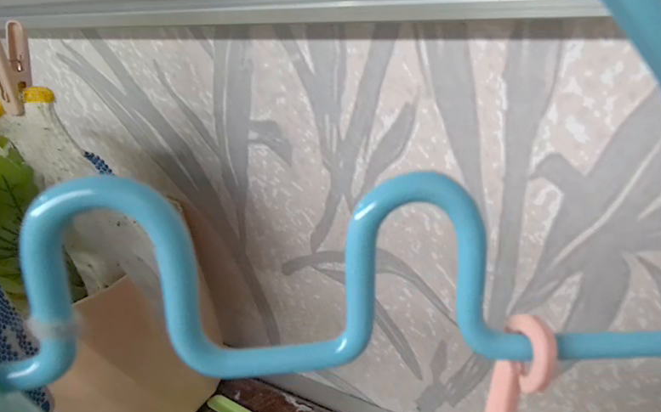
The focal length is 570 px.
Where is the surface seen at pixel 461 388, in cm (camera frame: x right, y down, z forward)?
(12.0, 15.4, 50.0)

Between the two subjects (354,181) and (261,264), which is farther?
(261,264)

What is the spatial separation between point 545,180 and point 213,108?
0.31 meters

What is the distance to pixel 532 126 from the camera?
32.9 centimetres

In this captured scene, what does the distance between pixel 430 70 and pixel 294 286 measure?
0.982ft

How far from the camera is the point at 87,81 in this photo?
25.55 inches

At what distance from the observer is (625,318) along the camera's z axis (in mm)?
349

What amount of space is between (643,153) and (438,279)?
8.00 inches

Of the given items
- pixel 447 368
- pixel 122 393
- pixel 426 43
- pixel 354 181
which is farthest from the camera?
pixel 122 393

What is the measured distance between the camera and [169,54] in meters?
0.54

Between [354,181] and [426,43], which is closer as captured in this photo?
[426,43]

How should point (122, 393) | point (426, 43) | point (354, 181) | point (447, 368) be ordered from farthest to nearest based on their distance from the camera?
point (122, 393) > point (447, 368) > point (354, 181) > point (426, 43)

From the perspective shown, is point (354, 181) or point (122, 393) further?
point (122, 393)

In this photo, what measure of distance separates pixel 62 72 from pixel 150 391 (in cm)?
31.9

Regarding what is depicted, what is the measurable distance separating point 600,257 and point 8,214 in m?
0.45

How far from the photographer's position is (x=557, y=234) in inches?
14.01

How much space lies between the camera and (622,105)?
28.5 cm

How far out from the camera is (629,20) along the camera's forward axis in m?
0.07

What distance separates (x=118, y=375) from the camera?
1.905 ft

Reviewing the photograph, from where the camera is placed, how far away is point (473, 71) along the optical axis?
13.35 inches

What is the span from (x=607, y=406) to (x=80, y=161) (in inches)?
16.64

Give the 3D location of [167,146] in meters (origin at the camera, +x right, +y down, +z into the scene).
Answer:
(-0.151, -0.054, 0.617)

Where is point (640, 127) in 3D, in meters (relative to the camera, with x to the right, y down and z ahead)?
(0.168, -0.040, 0.284)
